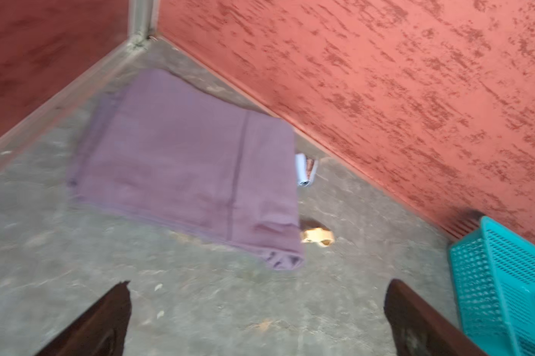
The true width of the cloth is 0.237 metres.
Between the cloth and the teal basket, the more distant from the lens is the teal basket.
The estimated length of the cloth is 0.354 metres.
